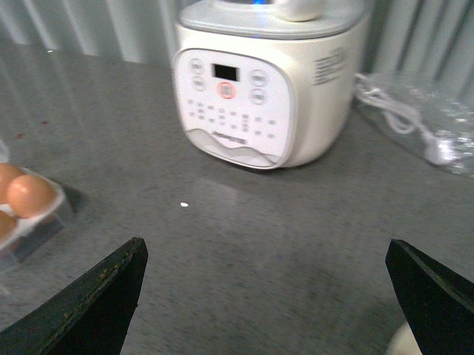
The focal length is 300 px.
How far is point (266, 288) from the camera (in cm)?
26.1
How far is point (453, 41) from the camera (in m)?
0.418
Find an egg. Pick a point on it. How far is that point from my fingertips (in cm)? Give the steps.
Where the fingertips would meet: pixel (260, 247), depth ≈ 10.0 cm
Egg: pixel (30, 194), depth ≈ 29.2 cm
Ahead = object depth - fingertip depth = 29.2 - 10.0 = 19.2 cm
Right of the fingertips ≈ -21.5 cm
Down from the fingertips ≈ -1.0 cm
Distance = sqrt(ahead^2 + right^2 + down^2) = sqrt(19.2^2 + (-21.5)^2 + (-1.0)^2) = 28.8 cm
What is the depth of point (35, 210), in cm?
29.5
